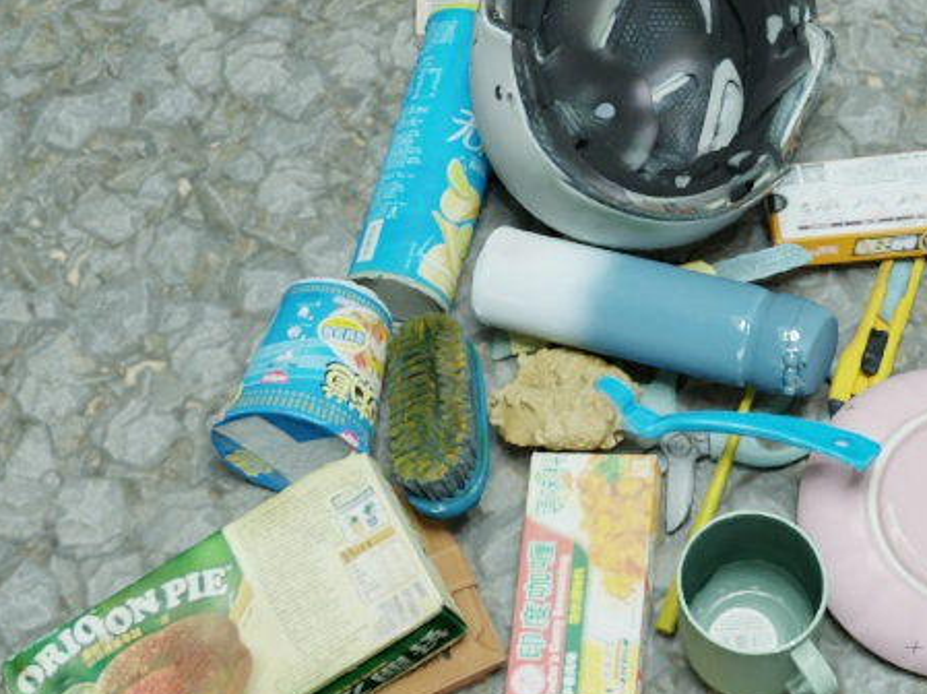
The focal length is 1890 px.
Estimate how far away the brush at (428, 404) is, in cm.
114.1
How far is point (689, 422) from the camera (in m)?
1.09
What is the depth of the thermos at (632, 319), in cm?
114.7
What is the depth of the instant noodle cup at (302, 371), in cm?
115.3
